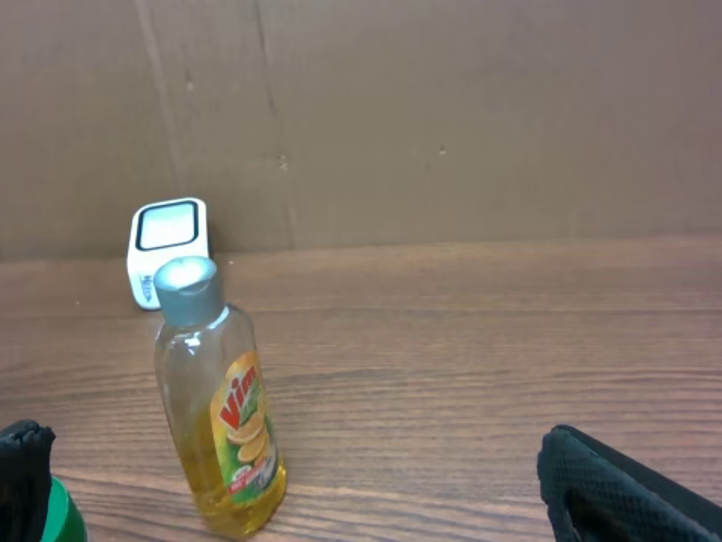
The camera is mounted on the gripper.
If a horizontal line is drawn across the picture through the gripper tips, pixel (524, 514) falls below it.
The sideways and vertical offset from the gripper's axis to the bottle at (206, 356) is 5.0 cm to the left and 6.7 cm down.
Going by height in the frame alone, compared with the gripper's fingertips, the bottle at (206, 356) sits higher.
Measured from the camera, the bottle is 24.0 cm away.
